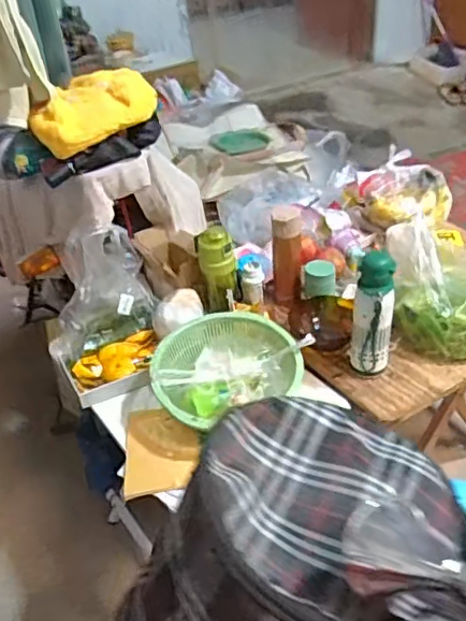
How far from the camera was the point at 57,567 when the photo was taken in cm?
148.0

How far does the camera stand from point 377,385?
114.3cm

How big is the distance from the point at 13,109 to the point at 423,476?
1.019 metres

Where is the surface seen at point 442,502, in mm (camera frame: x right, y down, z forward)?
(171, 156, 493)

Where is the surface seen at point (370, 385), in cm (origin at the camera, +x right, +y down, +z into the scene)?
(25.9, 14.0, 114.4)

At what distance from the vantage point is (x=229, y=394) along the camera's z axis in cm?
104.2

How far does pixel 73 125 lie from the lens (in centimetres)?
116.7

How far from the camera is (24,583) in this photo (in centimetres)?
142.9

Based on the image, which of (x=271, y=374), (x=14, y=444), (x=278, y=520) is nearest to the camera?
(x=278, y=520)

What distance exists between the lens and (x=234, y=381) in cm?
107.5

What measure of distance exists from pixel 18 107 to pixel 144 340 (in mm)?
504

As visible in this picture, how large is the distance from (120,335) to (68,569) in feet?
2.203

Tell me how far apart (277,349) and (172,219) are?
0.466 meters

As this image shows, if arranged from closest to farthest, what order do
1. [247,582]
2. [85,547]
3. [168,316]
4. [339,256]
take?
1. [247,582]
2. [168,316]
3. [339,256]
4. [85,547]

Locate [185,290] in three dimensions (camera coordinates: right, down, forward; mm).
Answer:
(-100, -41, 1287)

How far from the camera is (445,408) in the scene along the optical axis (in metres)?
1.399

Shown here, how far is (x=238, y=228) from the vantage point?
1.639 m

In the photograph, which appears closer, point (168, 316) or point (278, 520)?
point (278, 520)

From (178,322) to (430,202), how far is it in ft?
2.421

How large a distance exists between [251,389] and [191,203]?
64.7cm

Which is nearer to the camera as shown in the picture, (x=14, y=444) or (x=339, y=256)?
(x=339, y=256)

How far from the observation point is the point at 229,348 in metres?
1.138

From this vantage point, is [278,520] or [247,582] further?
[278,520]
